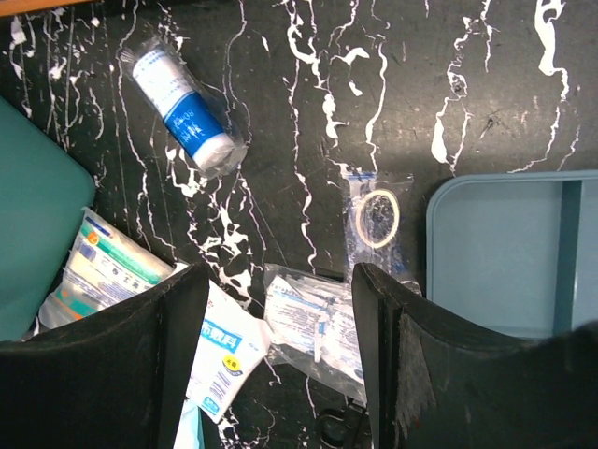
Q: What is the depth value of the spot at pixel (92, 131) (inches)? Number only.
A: 11.8
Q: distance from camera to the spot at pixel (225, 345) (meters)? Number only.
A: 0.275
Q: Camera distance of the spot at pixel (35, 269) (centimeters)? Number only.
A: 27.1
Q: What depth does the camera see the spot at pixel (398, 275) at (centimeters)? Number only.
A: 23.3
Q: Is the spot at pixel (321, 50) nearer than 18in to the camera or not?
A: Yes.
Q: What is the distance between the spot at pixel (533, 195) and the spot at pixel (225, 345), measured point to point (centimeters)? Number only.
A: 23.0
